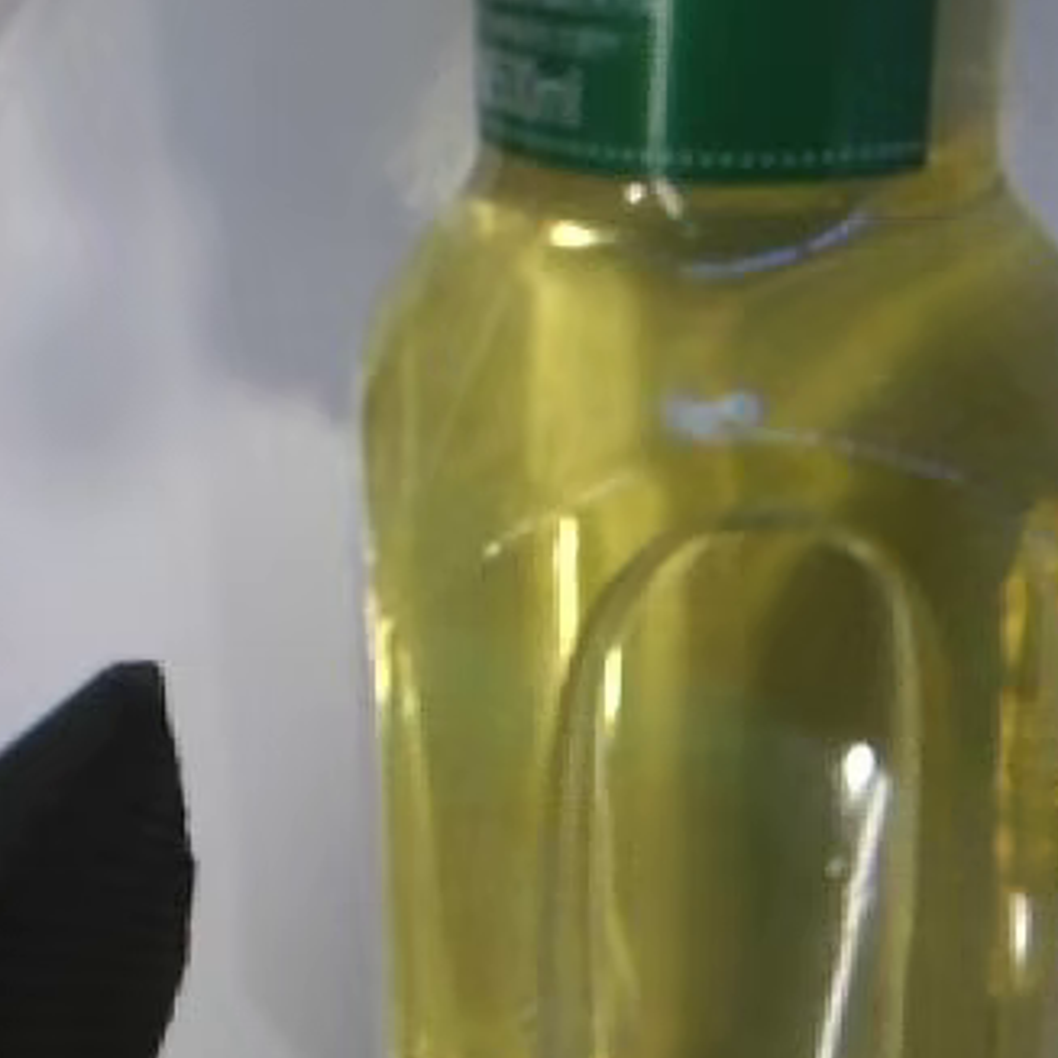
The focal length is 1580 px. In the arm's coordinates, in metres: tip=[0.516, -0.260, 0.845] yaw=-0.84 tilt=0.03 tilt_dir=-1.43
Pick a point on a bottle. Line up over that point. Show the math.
Bottle: pixel (745, 409)
Where the gripper would land: (632, 698)
Offset right in the image: about 0.008 m
Offset up in the image: about 0.027 m
Image right, in the arm's axes = (cos(yaw), sin(yaw)) = (cos(-0.84), sin(-0.84)) = (0.667, -0.745)
Image up, in the arm's axes = (-sin(yaw), cos(yaw)) = (0.745, 0.667)
Move = offset right * image right + offset up * image up = 0.008 * (0.667, -0.745) + 0.027 * (0.745, 0.667) = (0.025, 0.012) m
Goal = tip + move = (0.516, -0.260) + (0.025, 0.012) = (0.541, -0.248) m
Length of the move = sqrt(0.025^2 + 0.012^2) = 0.028 m
Lined up to begin with (within 0.02 m)? 0.028 >= 0.02, so no
